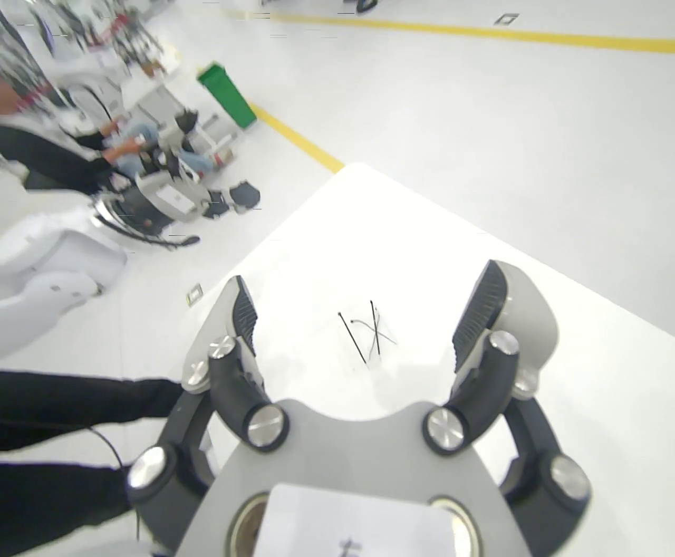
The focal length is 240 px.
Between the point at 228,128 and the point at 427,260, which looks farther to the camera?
the point at 228,128

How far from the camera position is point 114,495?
0.65m

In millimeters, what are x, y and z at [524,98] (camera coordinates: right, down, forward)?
(984, -958, 1390)

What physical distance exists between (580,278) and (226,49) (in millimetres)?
5222

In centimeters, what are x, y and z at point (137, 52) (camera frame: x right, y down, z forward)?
(-186.3, -176.3, 198.3)

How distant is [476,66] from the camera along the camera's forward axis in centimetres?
164.2

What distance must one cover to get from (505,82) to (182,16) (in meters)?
6.33

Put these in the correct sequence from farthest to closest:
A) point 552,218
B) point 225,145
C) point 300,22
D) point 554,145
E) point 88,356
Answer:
point 300,22 > point 225,145 > point 88,356 > point 554,145 > point 552,218

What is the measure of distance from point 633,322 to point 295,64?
3465 mm

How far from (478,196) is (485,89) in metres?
0.86

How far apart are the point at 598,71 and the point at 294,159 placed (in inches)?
76.35

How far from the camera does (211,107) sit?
2.76 meters

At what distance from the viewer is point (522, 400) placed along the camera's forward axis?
7.6cm

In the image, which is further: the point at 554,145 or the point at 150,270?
the point at 150,270

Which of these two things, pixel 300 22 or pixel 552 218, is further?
pixel 300 22

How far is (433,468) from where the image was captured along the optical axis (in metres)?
0.05

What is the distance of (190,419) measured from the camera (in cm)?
7.2

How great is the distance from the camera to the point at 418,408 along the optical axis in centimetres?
6.1

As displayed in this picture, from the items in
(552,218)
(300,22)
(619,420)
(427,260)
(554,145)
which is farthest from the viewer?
(300,22)

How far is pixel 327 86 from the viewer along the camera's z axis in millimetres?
2219

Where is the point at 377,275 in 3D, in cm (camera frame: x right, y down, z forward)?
(3.7, 2.7, 44.2)

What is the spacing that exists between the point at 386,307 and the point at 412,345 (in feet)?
0.25

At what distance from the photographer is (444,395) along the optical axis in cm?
32.5
